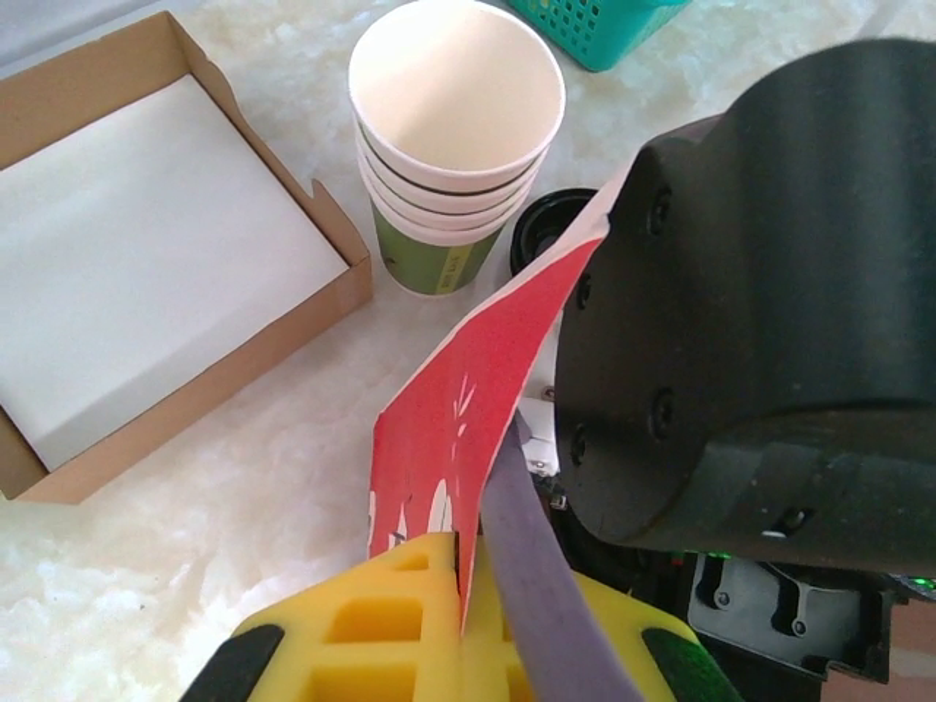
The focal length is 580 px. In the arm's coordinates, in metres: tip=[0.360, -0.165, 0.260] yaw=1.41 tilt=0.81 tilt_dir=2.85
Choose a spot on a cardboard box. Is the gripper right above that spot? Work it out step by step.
Cardboard box: pixel (60, 95)
Where the gripper would land: (463, 565)
Error right in the picture ≈ -0.217 m
Error up in the picture ≈ 0.263 m
Picture right, in the arm's axes = (cos(yaw), sin(yaw)) = (cos(1.41), sin(1.41)) = (0.160, 0.987)
Picture up, in the arm's axes = (-sin(yaw), cos(yaw)) = (-0.987, 0.160)
Move = error right · picture right + error up · picture up = -0.217 · (0.160, 0.987) + 0.263 · (-0.987, 0.160) = (-0.294, -0.172) m
Target = tip + move = (0.360, -0.165) + (-0.294, -0.172) = (0.066, -0.337) m
Distance to move = √((-0.294)² + (-0.172)²) = 0.341 m
Lined up (within 0.02 m)? 0.341 ≥ 0.02, so no
